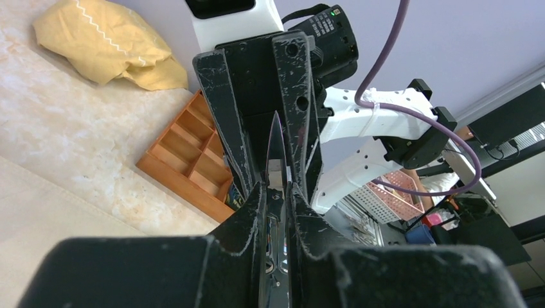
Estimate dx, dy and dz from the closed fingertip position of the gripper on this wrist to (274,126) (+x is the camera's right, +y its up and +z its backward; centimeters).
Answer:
(-0.1, 3.7, -2.4)

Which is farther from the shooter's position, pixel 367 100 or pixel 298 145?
pixel 367 100

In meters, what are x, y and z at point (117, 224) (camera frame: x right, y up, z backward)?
(-0.250, -0.111, -0.430)

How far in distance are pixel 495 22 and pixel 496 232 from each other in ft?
9.41

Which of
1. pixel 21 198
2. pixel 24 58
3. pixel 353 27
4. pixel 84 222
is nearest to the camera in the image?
pixel 21 198

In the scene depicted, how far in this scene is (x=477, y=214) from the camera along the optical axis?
3477 mm

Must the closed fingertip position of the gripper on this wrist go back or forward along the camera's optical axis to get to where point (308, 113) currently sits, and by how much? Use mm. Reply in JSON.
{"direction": "forward", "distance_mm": 31}

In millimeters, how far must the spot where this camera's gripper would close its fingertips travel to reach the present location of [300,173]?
28

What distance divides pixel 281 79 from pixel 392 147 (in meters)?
0.35

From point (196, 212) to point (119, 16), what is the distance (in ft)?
1.52

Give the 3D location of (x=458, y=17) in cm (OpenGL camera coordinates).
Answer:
(42.5, 32.0, -64.3)

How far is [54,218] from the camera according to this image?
376mm

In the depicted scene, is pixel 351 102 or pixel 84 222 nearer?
pixel 351 102

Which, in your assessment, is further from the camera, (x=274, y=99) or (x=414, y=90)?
(x=414, y=90)

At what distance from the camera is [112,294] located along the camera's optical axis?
29mm

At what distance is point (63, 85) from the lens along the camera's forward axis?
0.50m

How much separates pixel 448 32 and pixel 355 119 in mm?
500

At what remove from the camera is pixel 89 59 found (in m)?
0.52

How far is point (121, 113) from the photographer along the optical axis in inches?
21.87

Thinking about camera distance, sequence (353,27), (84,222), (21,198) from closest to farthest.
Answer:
1. (21,198)
2. (84,222)
3. (353,27)

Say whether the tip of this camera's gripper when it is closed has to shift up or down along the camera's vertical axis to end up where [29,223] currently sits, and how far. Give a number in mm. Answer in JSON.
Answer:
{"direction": "down", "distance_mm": 71}

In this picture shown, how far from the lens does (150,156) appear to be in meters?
0.50

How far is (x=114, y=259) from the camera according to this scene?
0.03 meters

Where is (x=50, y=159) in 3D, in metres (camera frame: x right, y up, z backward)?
(-0.344, -0.008, -0.416)

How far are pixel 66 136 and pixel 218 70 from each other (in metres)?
0.41

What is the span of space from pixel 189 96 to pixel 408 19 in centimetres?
57.8

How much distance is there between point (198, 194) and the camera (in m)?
0.54
